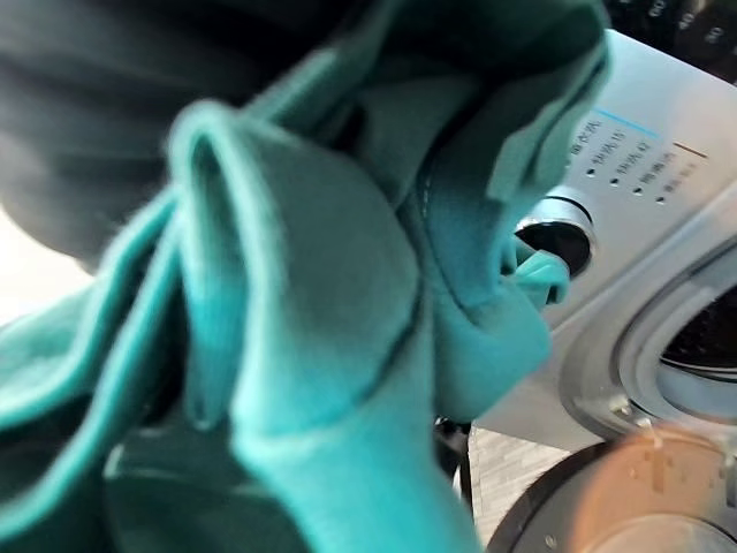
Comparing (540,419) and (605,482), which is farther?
(540,419)

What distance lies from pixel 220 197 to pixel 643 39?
23.5cm

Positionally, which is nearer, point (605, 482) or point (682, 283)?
point (682, 283)

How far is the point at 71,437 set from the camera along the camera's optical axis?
6.4 centimetres

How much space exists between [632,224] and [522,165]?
0.233 m

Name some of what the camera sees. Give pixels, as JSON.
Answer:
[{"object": "garment", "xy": [312, 347]}, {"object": "control panel", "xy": [645, 173]}]

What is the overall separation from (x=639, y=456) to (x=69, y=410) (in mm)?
472

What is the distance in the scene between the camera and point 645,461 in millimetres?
359

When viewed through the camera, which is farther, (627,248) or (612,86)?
(627,248)

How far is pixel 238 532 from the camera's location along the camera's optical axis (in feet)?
0.225

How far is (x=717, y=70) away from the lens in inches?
7.00

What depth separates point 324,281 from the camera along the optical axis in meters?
0.055

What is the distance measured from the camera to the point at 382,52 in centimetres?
6.3

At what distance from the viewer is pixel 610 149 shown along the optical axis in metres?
0.216

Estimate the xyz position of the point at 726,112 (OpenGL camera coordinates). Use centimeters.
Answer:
(20.2, 9.8, -18.9)

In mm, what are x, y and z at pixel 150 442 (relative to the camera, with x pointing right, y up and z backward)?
(-37, -28, -68)

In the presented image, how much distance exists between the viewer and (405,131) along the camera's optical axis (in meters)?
0.066

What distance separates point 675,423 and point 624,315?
184 mm
